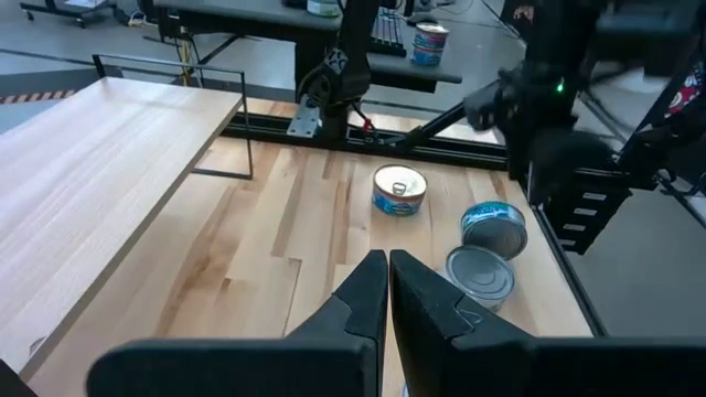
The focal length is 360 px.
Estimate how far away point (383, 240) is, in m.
0.514
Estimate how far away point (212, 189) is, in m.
0.563
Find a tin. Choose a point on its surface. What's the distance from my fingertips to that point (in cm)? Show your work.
Where the fingertips would meet: at (389, 264), depth ≈ 11.0 cm
Tin: at (493, 231), depth ≈ 46.7 cm
Ahead = object depth − fingertip depth = 46.7 − 11.0 = 35.7 cm
Right of the fingertips ≈ 17.0 cm
Down from the fingertips ≈ 1.9 cm
Distance = √(ahead² + right² + down²) = √(35.7² + 17.0² + 1.9²) = 39.6 cm
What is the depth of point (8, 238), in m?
0.265
